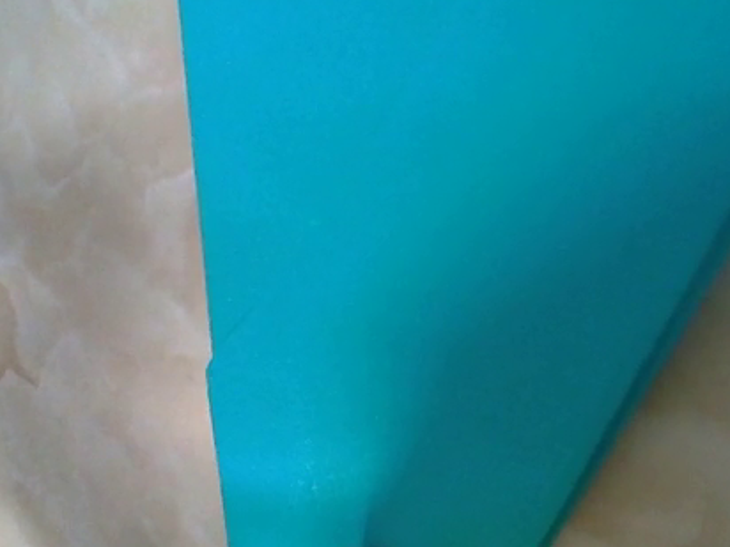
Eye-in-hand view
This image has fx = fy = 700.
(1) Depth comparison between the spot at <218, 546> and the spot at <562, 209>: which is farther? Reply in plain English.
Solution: Between the spot at <218, 546> and the spot at <562, 209>, the object deeper in the scene is the spot at <218, 546>.
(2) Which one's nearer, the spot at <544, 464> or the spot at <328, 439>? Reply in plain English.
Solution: Looking at the spot at <544, 464> and the spot at <328, 439>, the camera sits closer to the spot at <544, 464>.
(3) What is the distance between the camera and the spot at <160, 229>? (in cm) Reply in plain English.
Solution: The range from the camera to the spot at <160, 229> is 11.2 centimetres.
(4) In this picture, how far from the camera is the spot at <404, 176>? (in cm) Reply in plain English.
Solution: From where the picture was taken, the spot at <404, 176> is about 7.6 centimetres away.
